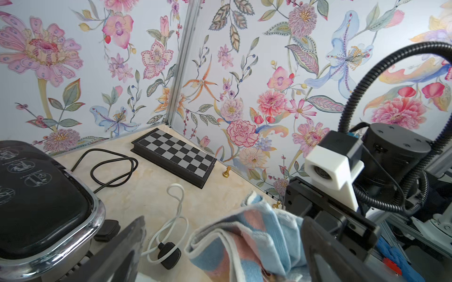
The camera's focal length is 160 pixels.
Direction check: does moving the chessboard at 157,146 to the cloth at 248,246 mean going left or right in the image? Right.
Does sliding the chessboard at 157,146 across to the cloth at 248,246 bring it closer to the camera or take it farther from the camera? Closer.
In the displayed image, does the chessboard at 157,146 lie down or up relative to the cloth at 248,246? Up.
